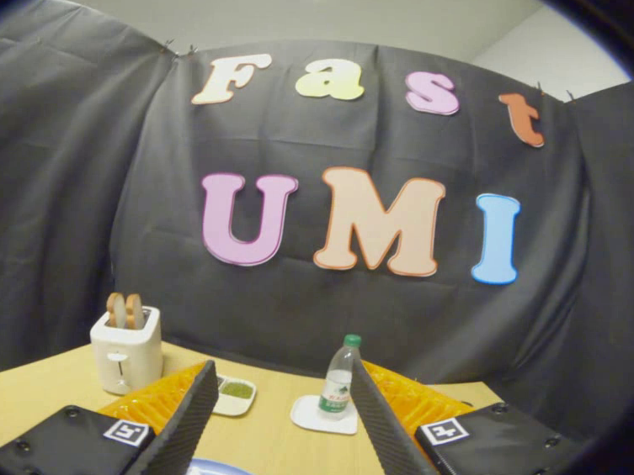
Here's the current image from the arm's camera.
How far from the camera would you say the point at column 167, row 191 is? approx. 0.824 m
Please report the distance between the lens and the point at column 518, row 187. approx. 0.690 m
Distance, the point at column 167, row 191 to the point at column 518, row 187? approx. 1.149 m
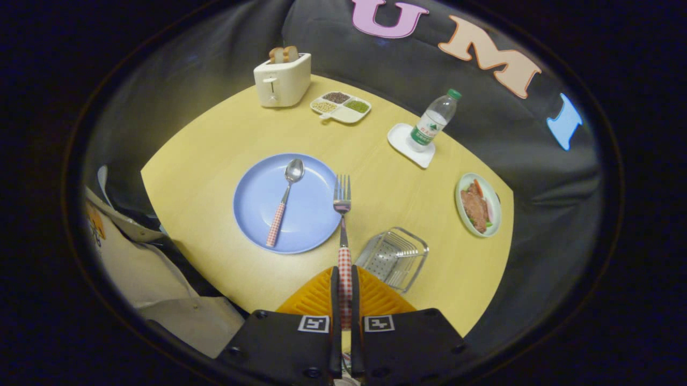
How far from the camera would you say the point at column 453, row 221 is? approx. 0.370 m
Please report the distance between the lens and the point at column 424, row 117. approx. 0.344 m
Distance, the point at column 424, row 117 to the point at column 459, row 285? approx. 0.468 m
